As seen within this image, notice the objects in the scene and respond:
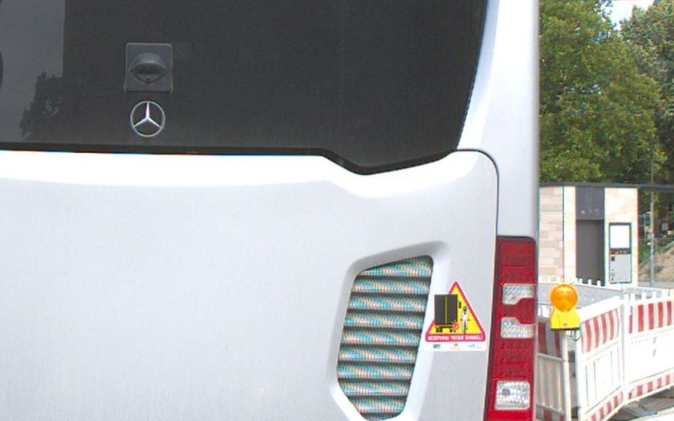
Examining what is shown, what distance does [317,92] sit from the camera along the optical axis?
3.86 meters

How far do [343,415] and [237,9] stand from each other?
3.97 feet

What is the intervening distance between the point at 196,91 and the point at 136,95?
7.1 inches

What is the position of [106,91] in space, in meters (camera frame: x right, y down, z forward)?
(-0.69, -0.34, 3.75)

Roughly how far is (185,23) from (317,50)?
0.40 metres

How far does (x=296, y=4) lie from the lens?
3856 millimetres

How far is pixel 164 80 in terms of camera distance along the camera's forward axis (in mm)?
3773

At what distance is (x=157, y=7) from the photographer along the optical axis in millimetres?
3786

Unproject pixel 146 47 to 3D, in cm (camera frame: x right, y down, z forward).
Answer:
(-57, -46, 376)

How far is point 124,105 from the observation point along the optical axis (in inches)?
147

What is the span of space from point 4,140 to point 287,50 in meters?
0.89

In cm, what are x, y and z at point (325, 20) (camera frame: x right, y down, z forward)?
(-4, -55, 387)

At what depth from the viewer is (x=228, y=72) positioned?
3.81m

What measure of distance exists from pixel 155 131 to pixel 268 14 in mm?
478

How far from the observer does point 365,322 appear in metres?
3.84

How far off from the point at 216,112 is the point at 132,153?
0.31 metres

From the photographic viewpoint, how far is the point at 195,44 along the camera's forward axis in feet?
12.5

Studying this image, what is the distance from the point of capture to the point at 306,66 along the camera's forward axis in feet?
12.6
